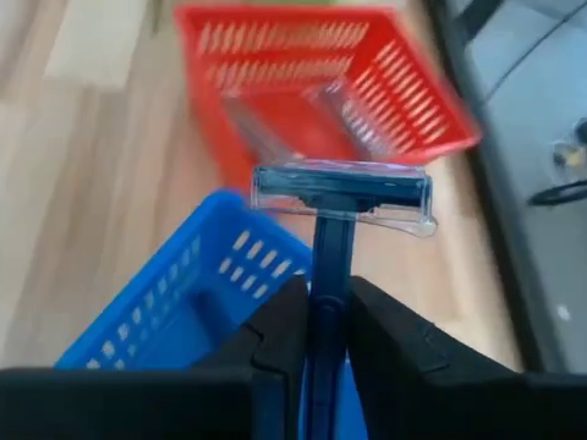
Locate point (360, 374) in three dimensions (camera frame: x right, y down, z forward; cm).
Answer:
(1.5, 3.4, 8.7)

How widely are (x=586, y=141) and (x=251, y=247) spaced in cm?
244.6

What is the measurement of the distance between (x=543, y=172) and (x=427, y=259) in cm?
194.0

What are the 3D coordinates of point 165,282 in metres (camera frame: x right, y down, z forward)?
(-0.047, 0.023, 0.147)

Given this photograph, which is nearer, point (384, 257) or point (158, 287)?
point (158, 287)

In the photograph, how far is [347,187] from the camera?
8.8cm

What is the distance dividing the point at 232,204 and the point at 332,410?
3.41 inches

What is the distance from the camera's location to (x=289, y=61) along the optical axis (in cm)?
25.8

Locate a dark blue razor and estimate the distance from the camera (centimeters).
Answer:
(338,202), 9.0 centimeters

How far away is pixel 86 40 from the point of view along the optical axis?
23.4 centimetres

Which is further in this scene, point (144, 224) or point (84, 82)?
point (84, 82)

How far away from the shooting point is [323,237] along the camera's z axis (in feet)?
0.304

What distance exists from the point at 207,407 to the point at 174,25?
0.930ft

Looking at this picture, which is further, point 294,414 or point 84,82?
point 84,82

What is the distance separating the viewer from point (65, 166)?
197 mm

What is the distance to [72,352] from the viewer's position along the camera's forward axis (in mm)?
116

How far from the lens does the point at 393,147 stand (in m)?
0.273

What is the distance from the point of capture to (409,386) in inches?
2.39
